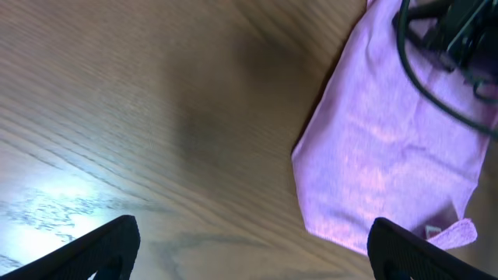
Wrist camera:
Are my finger tips less than 20 inches off from the purple cloth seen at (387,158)? Return a boolean. true
